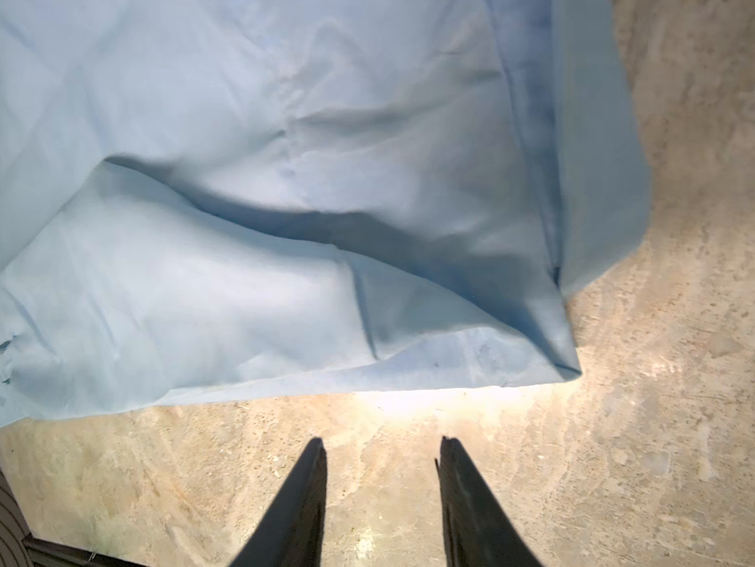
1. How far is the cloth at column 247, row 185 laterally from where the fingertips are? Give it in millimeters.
74 mm to the left.
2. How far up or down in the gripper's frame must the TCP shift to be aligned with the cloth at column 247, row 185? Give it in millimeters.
40 mm up.
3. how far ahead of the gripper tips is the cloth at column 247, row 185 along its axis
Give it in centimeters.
About 13.0 cm.
